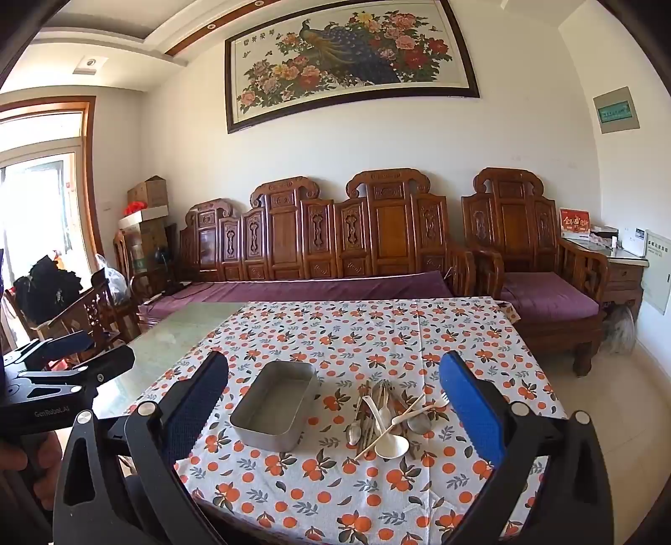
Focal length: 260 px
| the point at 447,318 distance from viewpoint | 2.5 feet |
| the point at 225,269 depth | 6.2 feet |
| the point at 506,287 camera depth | 3.5 feet |
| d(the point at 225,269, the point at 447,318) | 5.4 feet |
